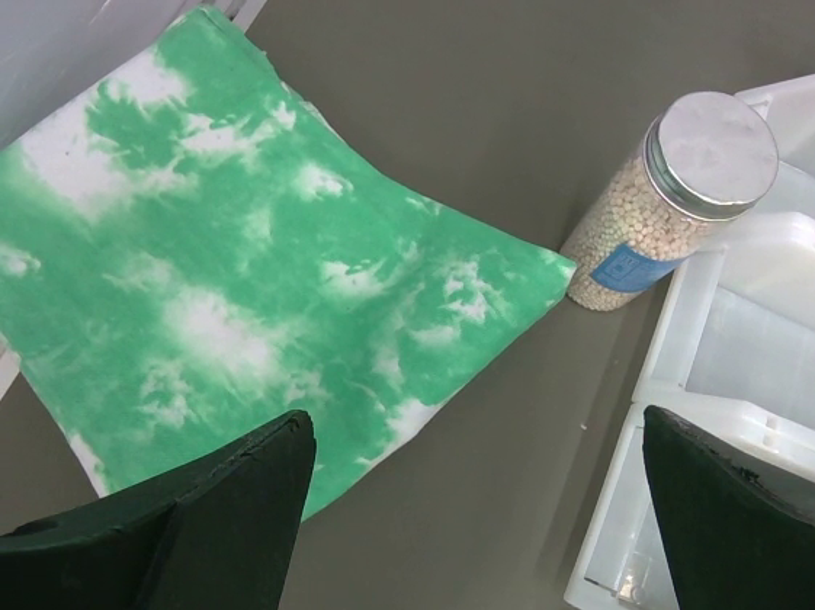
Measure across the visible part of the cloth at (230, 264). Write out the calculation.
Actual span ≈ 26.4 cm
Edges: (76, 99), (400, 447)
Apparent span = √((400 − 76)² + (447 − 99)²) = 475 px
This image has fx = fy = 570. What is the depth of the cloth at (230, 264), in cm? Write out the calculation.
Distance from the camera = focal length × actual span ÷ apparent span = 570 × 26.4 ÷ 475 = 31.7 cm
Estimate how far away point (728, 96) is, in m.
0.25
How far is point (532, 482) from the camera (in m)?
0.35
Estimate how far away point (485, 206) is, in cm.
38.5
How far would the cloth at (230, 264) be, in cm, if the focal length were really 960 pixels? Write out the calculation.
Distance from the camera = focal length × actual span ÷ apparent span = 960 × 26.4 ÷ 475 = 53.4 cm
